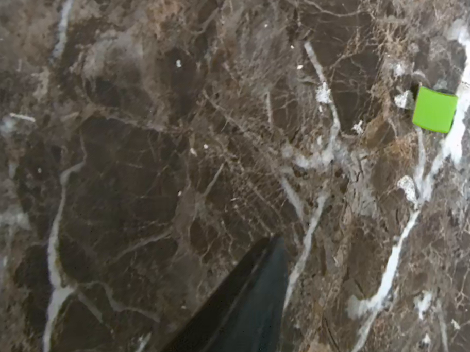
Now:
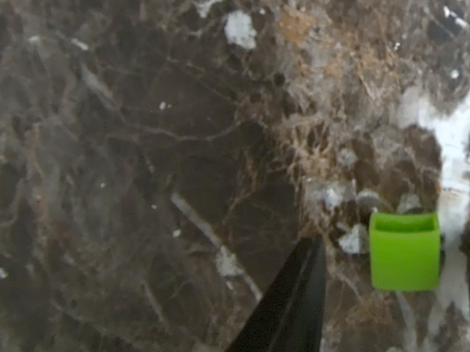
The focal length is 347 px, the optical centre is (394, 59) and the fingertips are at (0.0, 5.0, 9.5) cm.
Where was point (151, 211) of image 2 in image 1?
[289, 49]
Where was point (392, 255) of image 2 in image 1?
[429, 107]
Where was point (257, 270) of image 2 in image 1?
[340, 103]
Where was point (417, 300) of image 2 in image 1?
[430, 148]
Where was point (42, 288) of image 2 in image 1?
[200, 80]
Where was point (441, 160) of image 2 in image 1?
[465, 64]
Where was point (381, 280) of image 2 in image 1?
[417, 119]
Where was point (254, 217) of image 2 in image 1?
[350, 69]
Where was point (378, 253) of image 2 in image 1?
[420, 105]
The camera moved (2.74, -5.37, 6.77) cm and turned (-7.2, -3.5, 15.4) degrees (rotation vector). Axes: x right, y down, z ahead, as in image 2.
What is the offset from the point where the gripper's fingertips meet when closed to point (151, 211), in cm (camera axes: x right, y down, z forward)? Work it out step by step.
In image 1: (289, 49)
Lens distortion: small
With the camera's turn undone = (289, 49) rotated by (7.2, 3.5, -15.4) degrees = (306, 31)
Parallax in y = 31 - 211 = -180 px
Pixels from centre = 31 - 59 = -28 px
Depth = (focal length * move down - pixels from centre * move ahead) / parallax = (347 * (-5.37) - (-28) * 6.77) / (-180) = (-1863.39 - (-189.56)) / (-180) = -1673.83 / (-180) = 9.3 cm
Right of the camera ≈ -6.5 cm
Down from the camera ≈ 3.8 cm
From the fingertips = (right, down, depth) - fingertips = (-6.5, 3.8, 9.3) - (0.0, 5.0, 9.5) = (-6.5, -1.2, -0.2) cm
Between the fingers? no
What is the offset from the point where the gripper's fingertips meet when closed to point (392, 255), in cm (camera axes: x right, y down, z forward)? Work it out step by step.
In image 1: (429, 107)
Lens distortion: small
With the camera's turn undone = (429, 107) rotated by (7.2, 3.5, -15.4) degrees = (456, 50)
Parallax in y = 50 - 255 = -205 px
Pixels from centre = 50 - 59 = -9 px
Depth = (focal length * move down - pixels from centre * move ahead) / parallax = (347 * (-5.37) - (-9) * 6.77) / (-205) = (-1863.39 - (-60.93)) / (-205) = -1802.46 / (-205) = 8.8 cm
Right of the camera ≈ -0.1 cm
Down from the camera ≈ 4.7 cm
From the fingertips = (right, down, depth) - fingertips = (-0.1, 4.7, 8.8) - (0.0, 5.0, 9.5) = (-0.1, -0.3, -0.7) cm
Between the fingers? yes
